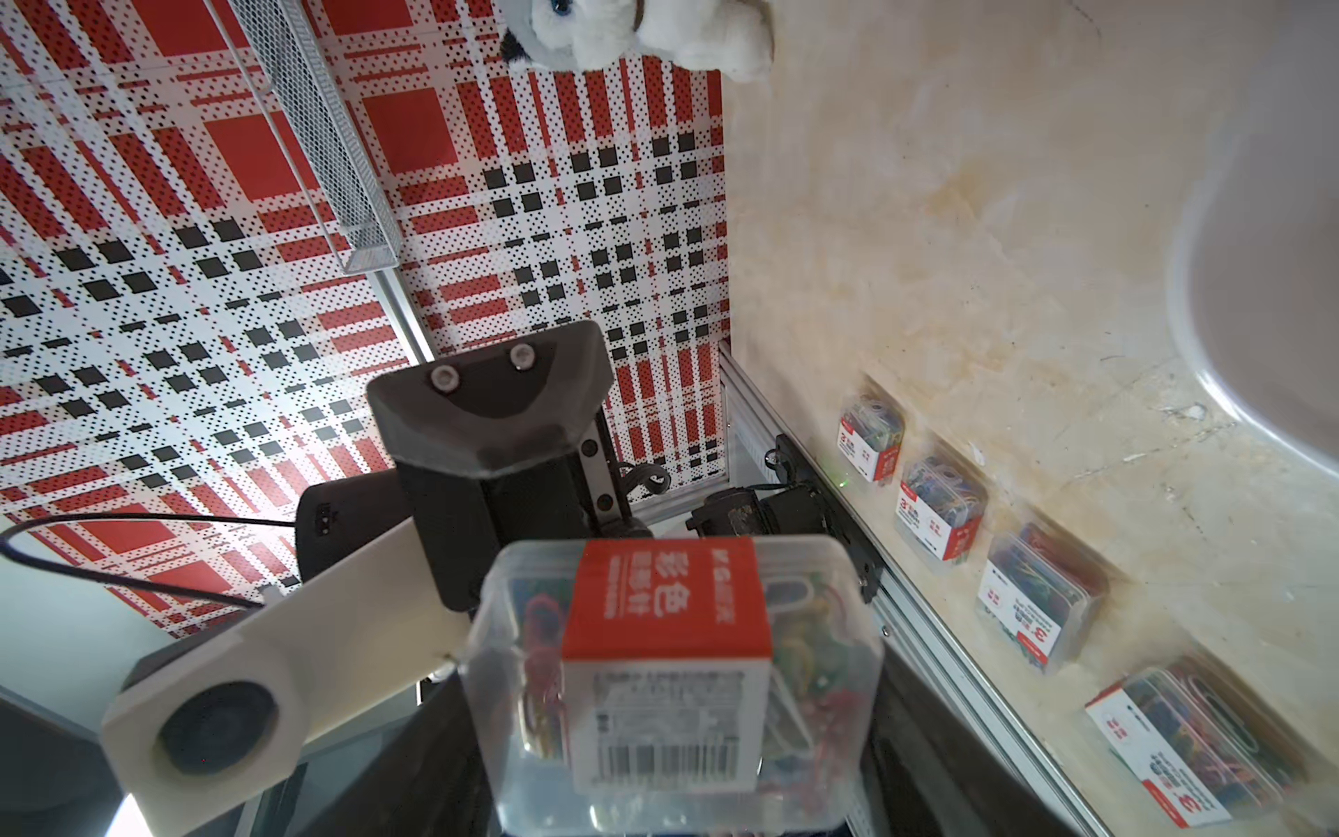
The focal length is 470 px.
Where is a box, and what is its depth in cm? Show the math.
Position in the image: (1034, 597)
Endpoints: (1006, 636), (1068, 554)
Size in the image = √((1068 − 1006)² + (636 − 554)²) = 103 px
Physical size ≈ 5.8 cm
Depth = focal length × physical size ÷ size in the image = 470 × 5.8 ÷ 103 = 26.5 cm
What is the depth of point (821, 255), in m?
0.42
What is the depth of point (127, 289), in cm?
50.8
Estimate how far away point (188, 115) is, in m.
0.45
